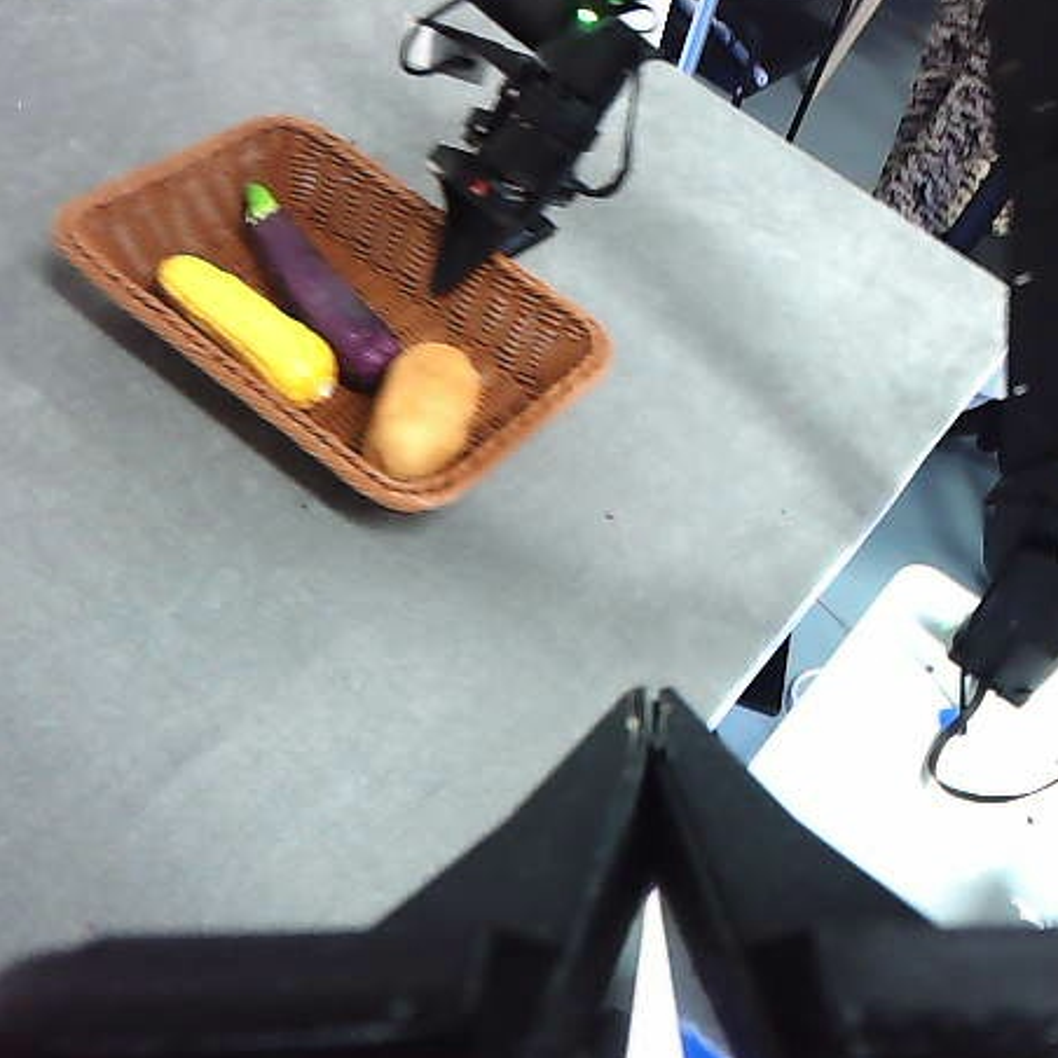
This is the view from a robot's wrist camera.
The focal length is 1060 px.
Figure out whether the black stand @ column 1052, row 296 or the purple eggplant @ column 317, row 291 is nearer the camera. The black stand is closer to the camera.
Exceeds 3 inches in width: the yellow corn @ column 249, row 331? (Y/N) N
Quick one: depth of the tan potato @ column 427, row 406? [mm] Approximately 611 millimeters.
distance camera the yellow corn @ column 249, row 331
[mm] About 591 millimeters.
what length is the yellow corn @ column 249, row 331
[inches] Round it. It comes to about 5 inches.
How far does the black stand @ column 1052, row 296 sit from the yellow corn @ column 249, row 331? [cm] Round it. Estimated: 43 centimeters.
